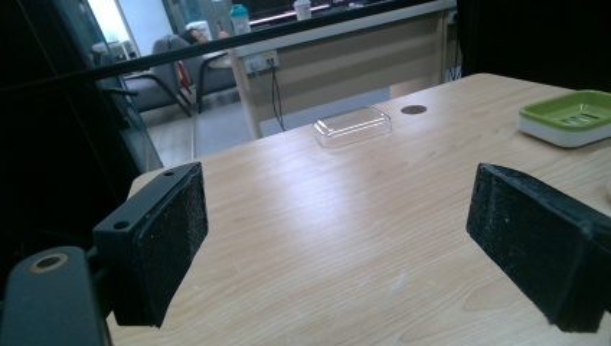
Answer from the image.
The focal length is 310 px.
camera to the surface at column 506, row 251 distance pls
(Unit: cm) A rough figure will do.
approximately 8 cm
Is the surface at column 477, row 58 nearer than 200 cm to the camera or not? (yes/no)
yes
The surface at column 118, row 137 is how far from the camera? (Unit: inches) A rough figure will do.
approximately 51 in
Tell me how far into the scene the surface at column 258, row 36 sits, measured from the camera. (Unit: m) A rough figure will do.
approximately 1.12 m
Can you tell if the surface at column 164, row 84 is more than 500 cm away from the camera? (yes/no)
no
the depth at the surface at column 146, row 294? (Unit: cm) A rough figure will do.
approximately 7 cm
